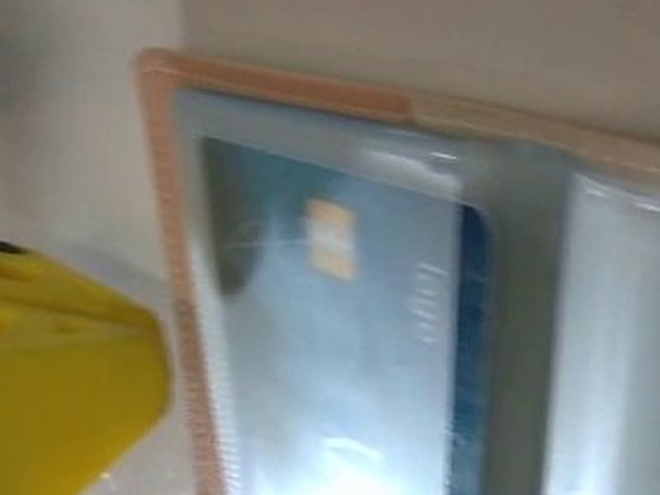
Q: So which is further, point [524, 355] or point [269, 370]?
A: point [269, 370]
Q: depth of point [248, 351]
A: 15.3 cm
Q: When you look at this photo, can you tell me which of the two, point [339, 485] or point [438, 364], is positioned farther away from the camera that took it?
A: point [339, 485]
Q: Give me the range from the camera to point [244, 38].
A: 13.2 cm
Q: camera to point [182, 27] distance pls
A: 14.2 cm
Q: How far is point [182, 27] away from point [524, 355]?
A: 8.0 cm
